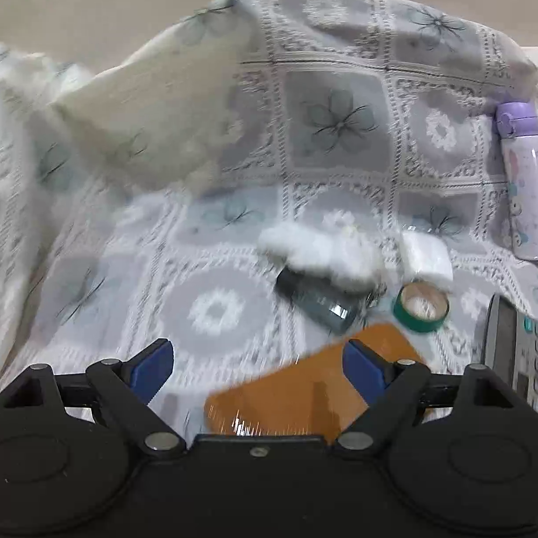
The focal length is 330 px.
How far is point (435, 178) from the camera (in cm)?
31.2
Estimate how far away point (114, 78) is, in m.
0.257
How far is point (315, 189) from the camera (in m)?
0.359
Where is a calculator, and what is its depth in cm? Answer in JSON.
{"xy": [532, 349], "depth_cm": 19.7}
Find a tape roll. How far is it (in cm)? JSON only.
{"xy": [422, 307], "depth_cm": 24.2}
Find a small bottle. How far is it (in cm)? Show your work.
Position in the image: (329, 305)
Edge pixels: (279, 274), (354, 319)
Size in pixels = sqrt((354 - 279)^2 + (319 - 274)^2) = 87 px
Actual size ≈ 7.0 cm
Distance from the camera = focal length * actual size / size in pixels = 330 * 7.0 / 87 = 26.6 cm
